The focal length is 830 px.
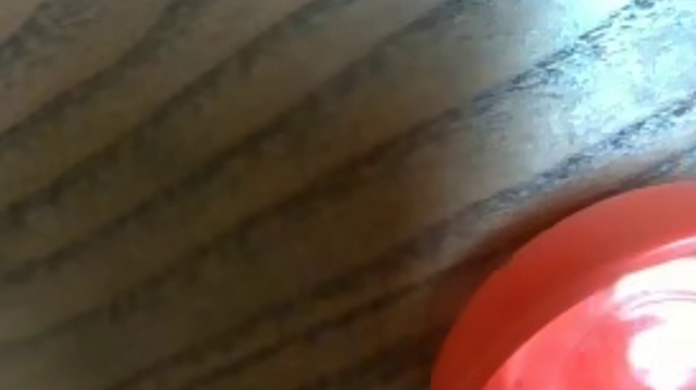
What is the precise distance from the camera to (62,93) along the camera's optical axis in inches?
4.18

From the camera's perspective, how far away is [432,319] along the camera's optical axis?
0.106 m

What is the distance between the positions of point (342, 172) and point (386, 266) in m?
0.013

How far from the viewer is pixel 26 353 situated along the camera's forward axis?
112 millimetres

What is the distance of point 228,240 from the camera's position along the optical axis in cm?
10.7

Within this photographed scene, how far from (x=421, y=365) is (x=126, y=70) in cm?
5.2

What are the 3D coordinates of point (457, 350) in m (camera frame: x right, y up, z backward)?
(0.013, -0.018, -0.095)

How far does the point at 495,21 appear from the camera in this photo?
100mm

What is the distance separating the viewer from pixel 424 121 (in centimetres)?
10.2

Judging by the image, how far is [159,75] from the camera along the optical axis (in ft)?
0.343

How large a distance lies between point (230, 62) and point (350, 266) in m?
0.029

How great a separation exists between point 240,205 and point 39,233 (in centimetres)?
2.6

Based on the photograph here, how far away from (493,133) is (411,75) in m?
0.012

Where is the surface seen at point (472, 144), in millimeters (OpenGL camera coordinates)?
(16, 6, -102)

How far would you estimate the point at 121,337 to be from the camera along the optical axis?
0.362ft

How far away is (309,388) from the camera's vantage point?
0.357 ft

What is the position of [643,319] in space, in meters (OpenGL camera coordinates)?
(0.035, -0.015, -0.095)

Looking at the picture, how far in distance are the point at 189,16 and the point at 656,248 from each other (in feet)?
0.199
